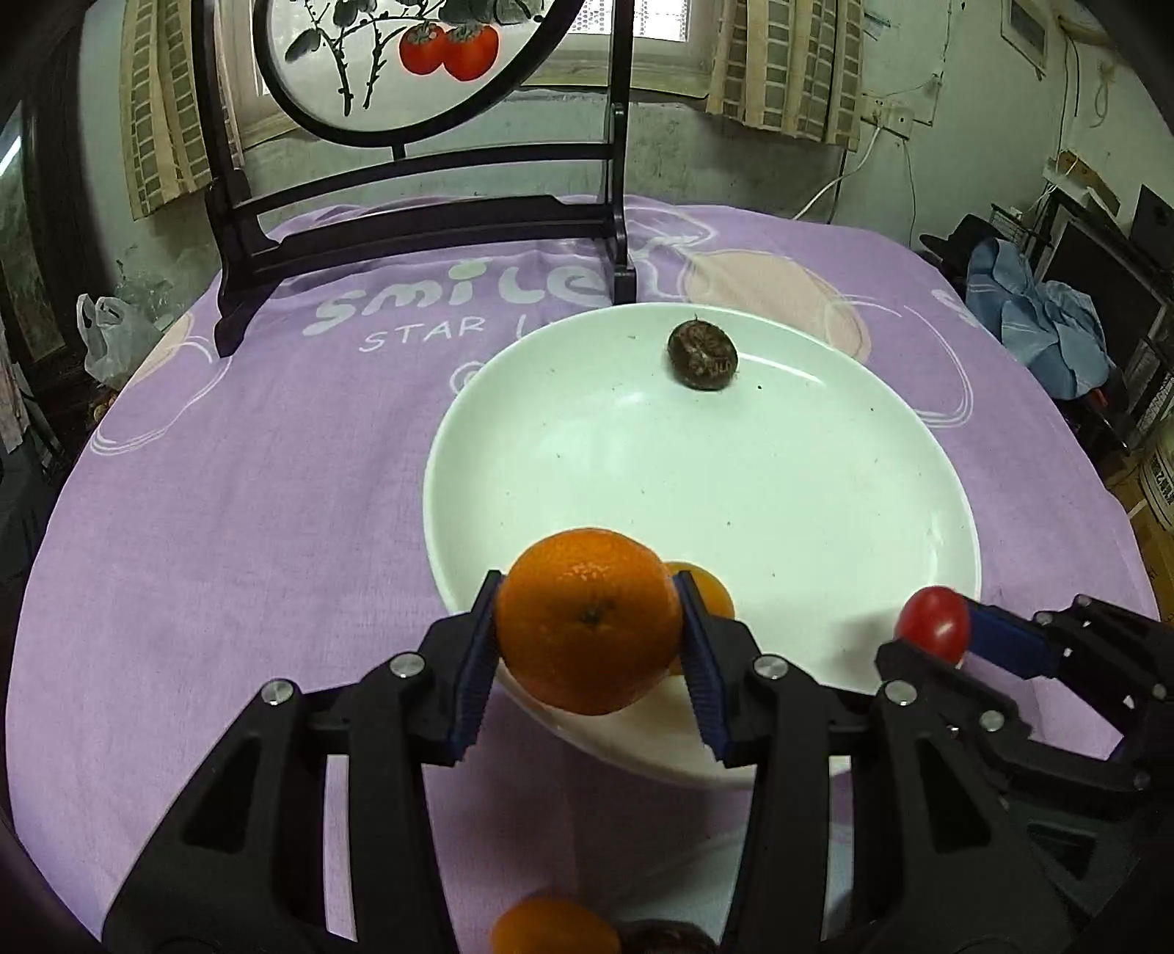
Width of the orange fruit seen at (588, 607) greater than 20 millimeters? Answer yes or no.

Yes

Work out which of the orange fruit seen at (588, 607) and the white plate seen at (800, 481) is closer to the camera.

It looks like the orange fruit is nearer.

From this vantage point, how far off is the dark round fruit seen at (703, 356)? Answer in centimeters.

Roughly 23 centimeters from the viewpoint.

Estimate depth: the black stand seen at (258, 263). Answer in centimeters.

Close to 30 centimeters.

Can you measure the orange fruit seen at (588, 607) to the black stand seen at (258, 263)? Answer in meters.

About 0.42 meters, straight-line.

